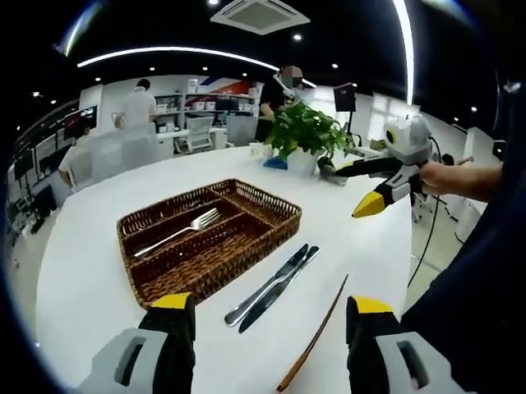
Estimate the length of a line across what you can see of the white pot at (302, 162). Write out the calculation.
Actual size ~ 12.8 cm
Edges: (288, 157), (315, 166)
Apparent size = sqrt((315 - 288)**2 + (166 - 157)**2) = 28 px
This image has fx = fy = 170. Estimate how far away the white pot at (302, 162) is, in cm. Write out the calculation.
Distance from the camera = focal length * actual size / apparent size = 170 * 12.8 / 28 = 77.7 cm
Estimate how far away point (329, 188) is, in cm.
65.2
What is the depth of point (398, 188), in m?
0.184
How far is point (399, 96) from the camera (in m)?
2.965
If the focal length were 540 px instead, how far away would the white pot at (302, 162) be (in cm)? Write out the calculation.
Distance from the camera = focal length * actual size / apparent size = 540 * 12.8 / 28 = 246.9 cm
